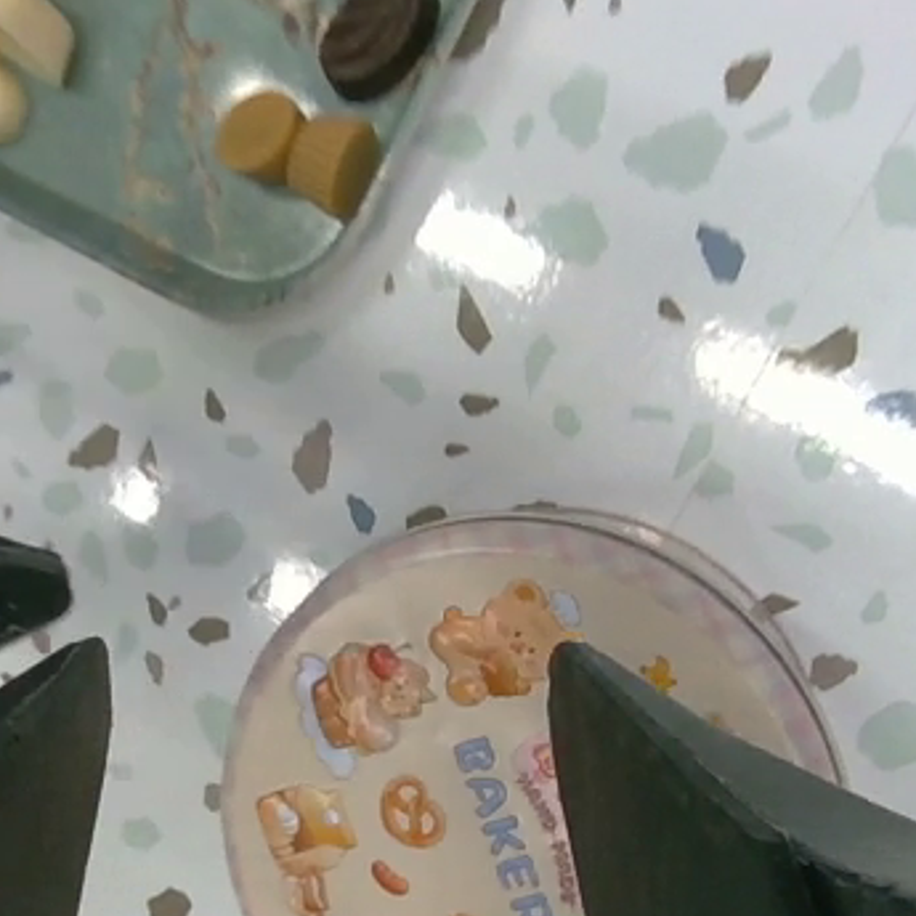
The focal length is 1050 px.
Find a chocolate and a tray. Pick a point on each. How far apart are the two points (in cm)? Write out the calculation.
Chocolate: pixel (383, 27), depth ~ 26.7 cm
Tray: pixel (195, 9), depth ~ 30.0 cm
Offset across the image ~ 5.7 cm
Depth offset = 30.0 - 26.7 = 3.3 cm
Distance = sqrt(offset across the image**2 + depth offset**2) = sqrt(5.7**2 + 3.3**2) = 6.6 cm
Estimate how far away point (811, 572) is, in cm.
25.6
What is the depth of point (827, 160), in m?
0.249
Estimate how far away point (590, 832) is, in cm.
12.6
